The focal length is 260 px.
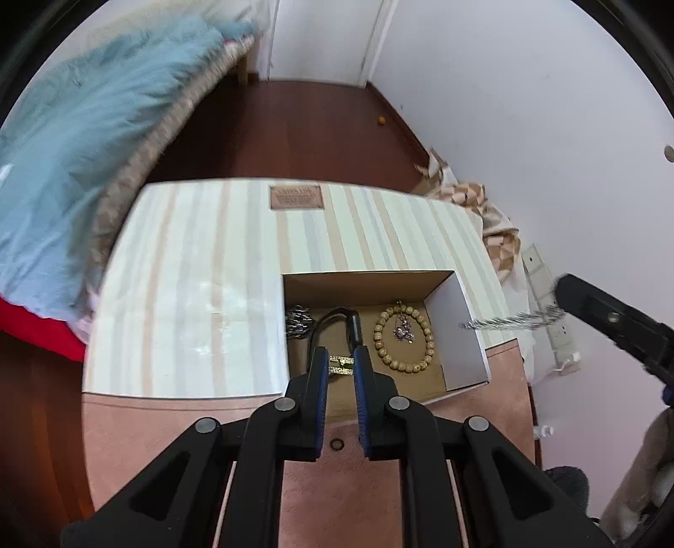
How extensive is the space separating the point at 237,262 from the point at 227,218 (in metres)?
0.071

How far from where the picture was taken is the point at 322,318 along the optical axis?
0.828ft

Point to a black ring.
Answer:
(337,444)

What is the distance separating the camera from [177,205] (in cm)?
30.0

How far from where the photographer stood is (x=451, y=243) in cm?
37.1

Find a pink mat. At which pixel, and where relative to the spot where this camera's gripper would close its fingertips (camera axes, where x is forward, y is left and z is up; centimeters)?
[177,425], offset (5.4, 15.4, -9.8)

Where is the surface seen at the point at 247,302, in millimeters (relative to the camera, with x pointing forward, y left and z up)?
(262, 97, -17)

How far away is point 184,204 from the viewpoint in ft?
0.997

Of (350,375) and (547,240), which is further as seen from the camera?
(547,240)

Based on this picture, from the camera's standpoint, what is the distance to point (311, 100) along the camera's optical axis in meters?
1.472

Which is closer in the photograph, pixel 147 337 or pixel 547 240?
pixel 147 337

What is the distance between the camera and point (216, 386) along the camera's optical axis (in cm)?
21.4

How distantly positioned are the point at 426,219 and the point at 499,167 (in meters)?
0.706

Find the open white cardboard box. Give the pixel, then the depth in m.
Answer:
[458,323], 0.245 m

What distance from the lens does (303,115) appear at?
1.322m

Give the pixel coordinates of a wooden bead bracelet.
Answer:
(404, 339)

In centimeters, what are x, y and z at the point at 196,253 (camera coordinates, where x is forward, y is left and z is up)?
(27.4, 16.9, 3.9)

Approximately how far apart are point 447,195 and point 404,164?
63.9 cm

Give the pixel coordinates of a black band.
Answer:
(354,324)

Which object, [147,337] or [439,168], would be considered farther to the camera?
[439,168]

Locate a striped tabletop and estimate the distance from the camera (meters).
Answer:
(189, 273), 0.261 meters

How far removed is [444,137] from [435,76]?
15.55 inches

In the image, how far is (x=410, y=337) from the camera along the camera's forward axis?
27.9 cm
